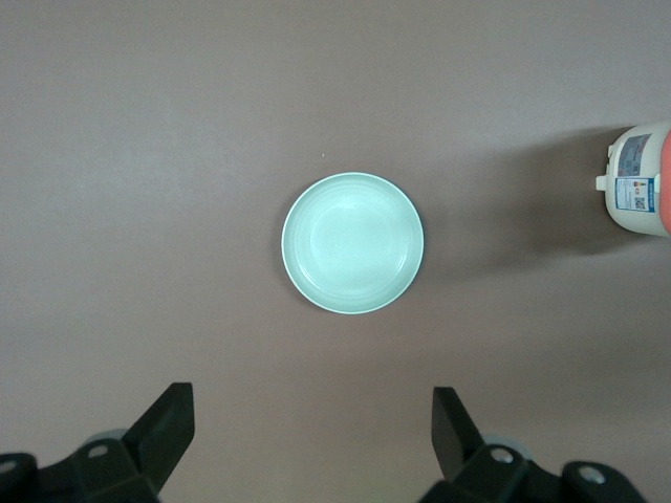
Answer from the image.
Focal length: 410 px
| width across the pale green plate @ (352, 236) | 18.3 cm |
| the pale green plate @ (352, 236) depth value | 54.6 cm |
